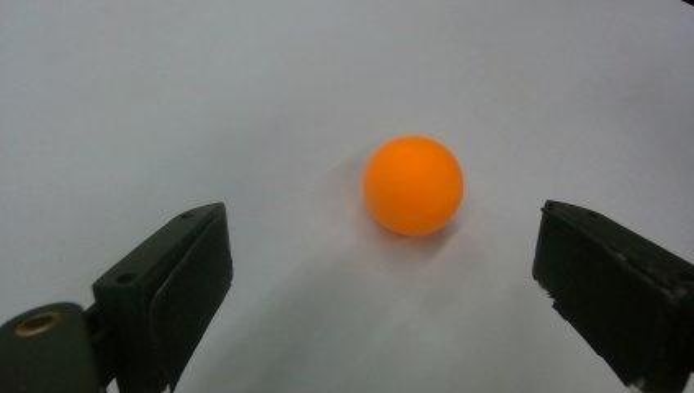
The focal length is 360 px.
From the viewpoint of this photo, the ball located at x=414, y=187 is 5.0 in away.
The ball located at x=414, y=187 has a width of 1.5 in.
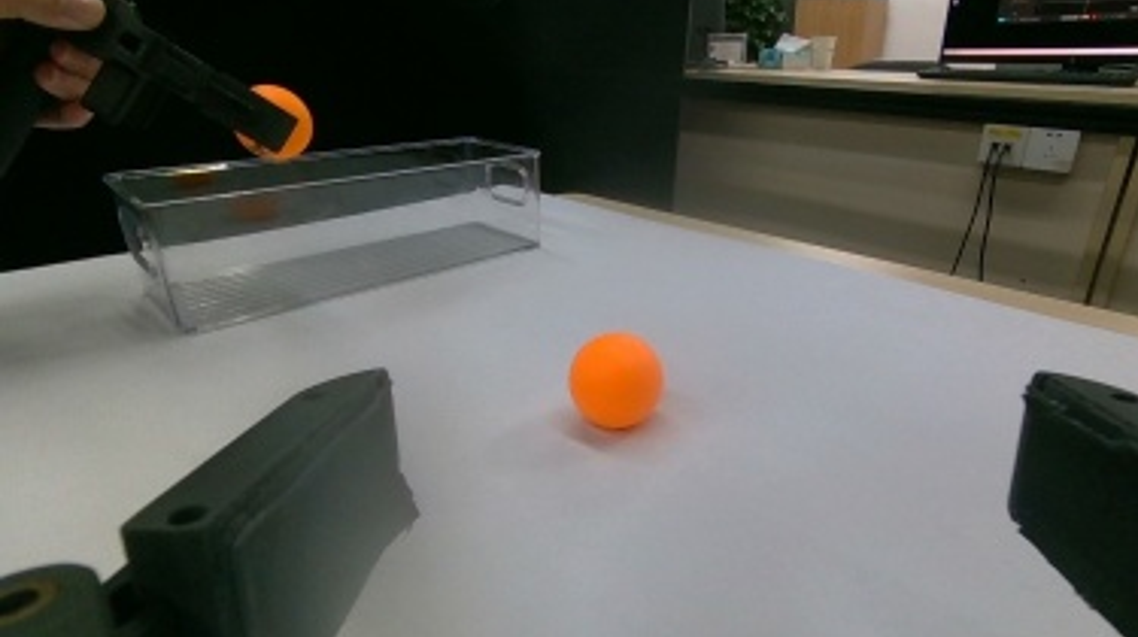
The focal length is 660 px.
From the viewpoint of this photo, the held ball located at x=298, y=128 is 14.4 in away.
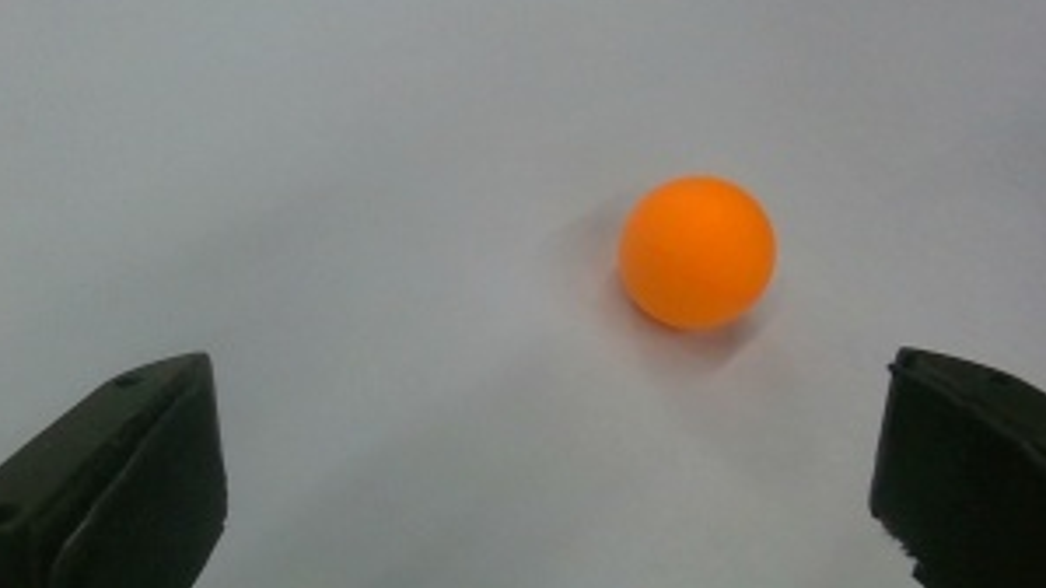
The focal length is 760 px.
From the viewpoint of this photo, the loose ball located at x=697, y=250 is 7.3 in away.
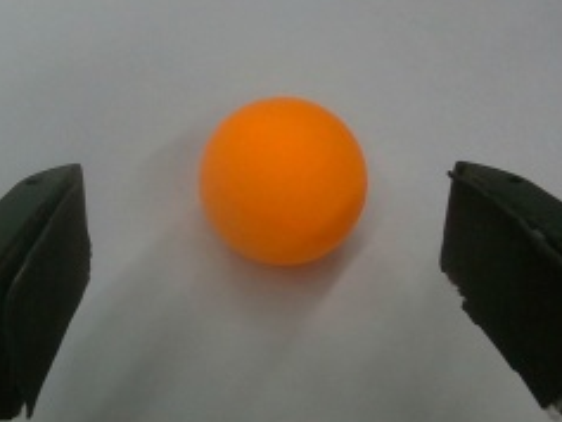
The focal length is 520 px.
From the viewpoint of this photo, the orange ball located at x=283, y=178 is 4.2 in away.
